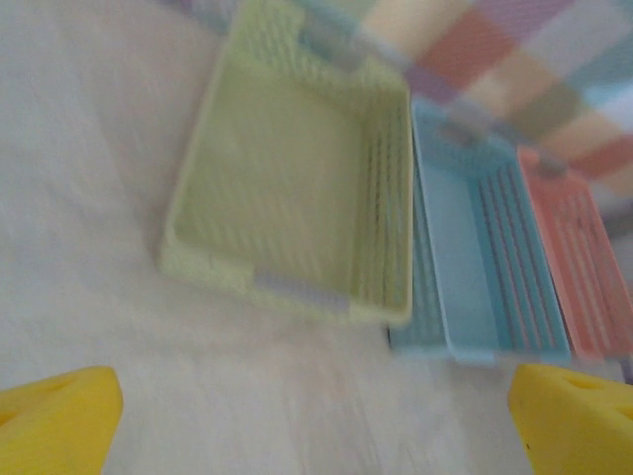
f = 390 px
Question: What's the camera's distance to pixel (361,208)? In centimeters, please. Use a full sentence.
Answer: Along the camera's viewing axis, pixel (361,208) is 42.3cm out.

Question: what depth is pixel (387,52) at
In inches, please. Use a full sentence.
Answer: The estimated depth of pixel (387,52) from the camera is 19.1in.

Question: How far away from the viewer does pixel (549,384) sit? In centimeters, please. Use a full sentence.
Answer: The camera is separated from pixel (549,384) by 8.0cm.

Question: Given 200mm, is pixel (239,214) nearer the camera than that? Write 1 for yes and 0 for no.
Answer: 0

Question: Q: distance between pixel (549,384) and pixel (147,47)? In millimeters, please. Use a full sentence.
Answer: The distance of pixel (549,384) from pixel (147,47) is about 427mm.

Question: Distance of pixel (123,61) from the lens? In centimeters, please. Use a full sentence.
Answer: Relative to the camera, pixel (123,61) sits at a depth of 36.0cm.

